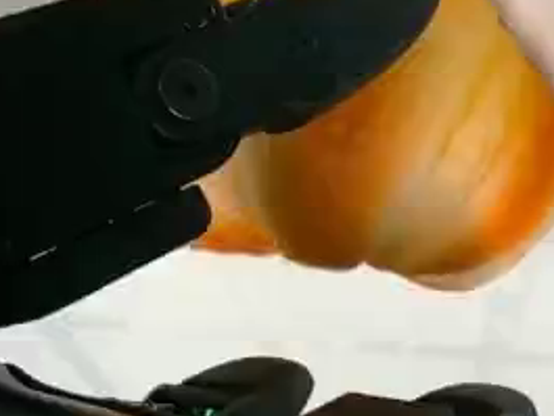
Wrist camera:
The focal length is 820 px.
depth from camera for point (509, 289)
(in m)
0.256 m
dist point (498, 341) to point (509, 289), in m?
0.041 m
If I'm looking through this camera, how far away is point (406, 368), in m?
0.323 m
